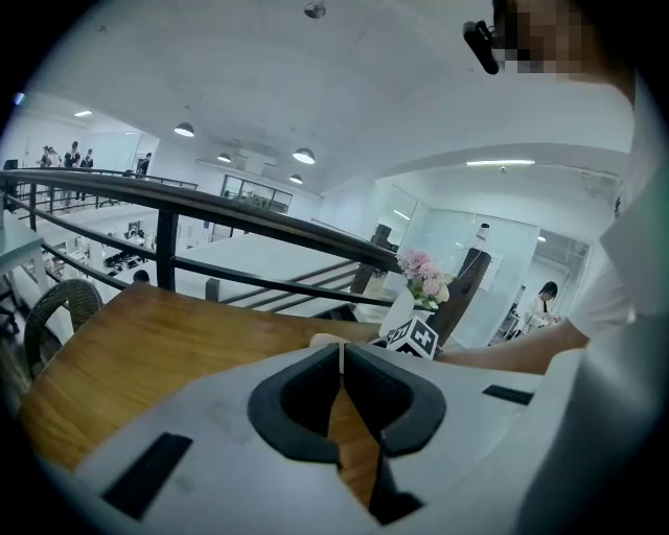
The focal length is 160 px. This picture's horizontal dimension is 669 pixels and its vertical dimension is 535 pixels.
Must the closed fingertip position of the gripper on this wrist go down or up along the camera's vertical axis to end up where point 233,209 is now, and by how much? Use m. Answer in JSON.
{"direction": "up", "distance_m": 0.214}

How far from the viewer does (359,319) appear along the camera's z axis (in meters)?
1.873

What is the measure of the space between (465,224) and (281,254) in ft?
11.047

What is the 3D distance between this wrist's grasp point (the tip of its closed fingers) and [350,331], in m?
0.436

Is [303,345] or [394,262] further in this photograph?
[394,262]

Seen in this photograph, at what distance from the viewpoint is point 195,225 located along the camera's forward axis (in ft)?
12.907

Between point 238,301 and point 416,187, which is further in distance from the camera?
point 416,187

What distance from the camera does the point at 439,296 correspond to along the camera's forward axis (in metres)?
0.404

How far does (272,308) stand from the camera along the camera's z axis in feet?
6.423

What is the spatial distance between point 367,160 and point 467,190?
83.05 inches

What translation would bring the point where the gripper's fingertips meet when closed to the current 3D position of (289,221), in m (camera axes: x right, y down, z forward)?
(-0.154, -0.191, 0.342)

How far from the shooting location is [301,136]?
3.392m

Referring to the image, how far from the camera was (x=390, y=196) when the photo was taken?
325.2 centimetres

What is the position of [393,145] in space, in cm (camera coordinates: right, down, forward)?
(84.7, -185.0, 199.1)

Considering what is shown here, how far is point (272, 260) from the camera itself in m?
1.891

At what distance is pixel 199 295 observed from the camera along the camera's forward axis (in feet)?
5.649

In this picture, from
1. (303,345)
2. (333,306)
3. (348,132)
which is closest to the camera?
(303,345)

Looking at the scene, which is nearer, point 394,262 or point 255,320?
point 255,320

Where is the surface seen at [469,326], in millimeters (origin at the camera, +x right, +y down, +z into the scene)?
(2238, 1019, 2128)

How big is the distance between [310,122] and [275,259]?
3312mm

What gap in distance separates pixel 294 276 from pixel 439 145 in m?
2.265

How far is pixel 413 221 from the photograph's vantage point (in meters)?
3.435

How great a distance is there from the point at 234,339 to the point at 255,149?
20.134ft

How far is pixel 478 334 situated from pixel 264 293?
3349 millimetres

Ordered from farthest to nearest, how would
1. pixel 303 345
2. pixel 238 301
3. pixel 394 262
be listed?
1. pixel 238 301
2. pixel 394 262
3. pixel 303 345

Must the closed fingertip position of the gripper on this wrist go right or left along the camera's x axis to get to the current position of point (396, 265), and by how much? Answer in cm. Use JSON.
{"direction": "right", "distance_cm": 23.9}

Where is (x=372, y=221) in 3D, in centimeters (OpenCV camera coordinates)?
(69.1, -91.3, 303.8)
